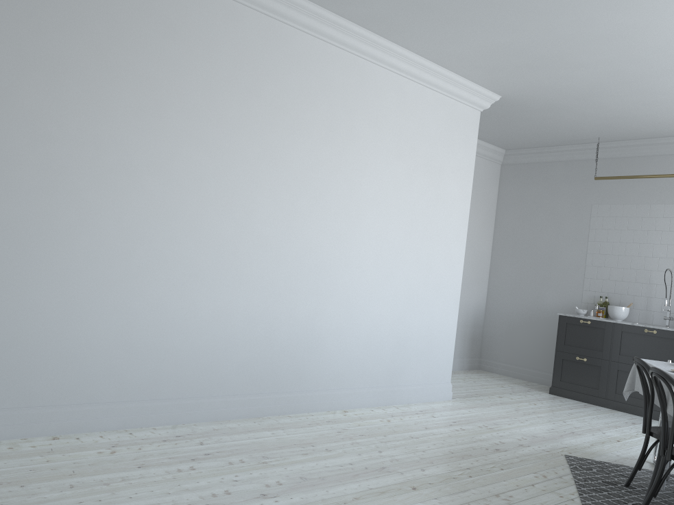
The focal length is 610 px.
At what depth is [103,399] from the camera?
406 centimetres

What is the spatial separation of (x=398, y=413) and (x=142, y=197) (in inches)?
119

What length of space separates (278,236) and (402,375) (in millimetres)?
2089

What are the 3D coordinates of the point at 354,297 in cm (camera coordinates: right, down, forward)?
(16, 41, 555)

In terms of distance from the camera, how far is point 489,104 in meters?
6.65

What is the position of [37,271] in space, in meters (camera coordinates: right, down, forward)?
(-1.84, 0.12, 3.74)

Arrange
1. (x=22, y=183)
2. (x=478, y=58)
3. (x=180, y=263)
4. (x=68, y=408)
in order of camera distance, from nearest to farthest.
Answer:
(x=22, y=183)
(x=68, y=408)
(x=180, y=263)
(x=478, y=58)

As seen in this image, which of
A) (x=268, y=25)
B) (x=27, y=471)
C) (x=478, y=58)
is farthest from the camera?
(x=478, y=58)

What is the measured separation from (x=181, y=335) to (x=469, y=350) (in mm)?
5672

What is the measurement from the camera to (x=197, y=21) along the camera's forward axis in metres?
4.36

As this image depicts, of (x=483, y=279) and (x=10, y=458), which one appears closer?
(x=10, y=458)

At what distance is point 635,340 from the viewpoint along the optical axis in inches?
277

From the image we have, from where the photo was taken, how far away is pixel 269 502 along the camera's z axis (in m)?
3.17

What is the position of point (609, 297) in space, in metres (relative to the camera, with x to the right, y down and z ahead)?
(3.55, 0.58, 7.92)

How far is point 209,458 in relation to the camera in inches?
148

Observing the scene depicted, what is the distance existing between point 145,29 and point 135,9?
0.43ft

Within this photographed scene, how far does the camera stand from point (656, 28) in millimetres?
4613

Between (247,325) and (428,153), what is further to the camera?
(428,153)

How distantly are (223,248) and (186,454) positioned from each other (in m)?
1.54

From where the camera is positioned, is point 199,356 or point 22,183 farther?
point 199,356

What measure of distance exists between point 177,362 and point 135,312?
509 mm

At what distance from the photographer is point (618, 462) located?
480 centimetres

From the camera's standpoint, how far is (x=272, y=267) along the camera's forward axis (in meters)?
4.92
